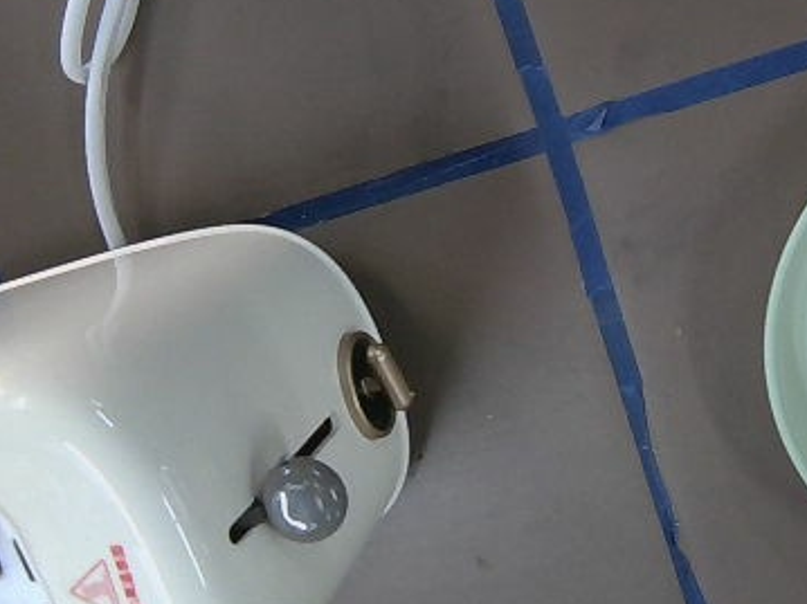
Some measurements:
Which direction, right or left, gets the round knob at 302,495 over to the toaster at 167,427?
A: right
B: left
B: left
Based on the image, is the round knob at 302,495 less than 4.4 cm across?
A: No
B: Yes
B: Yes
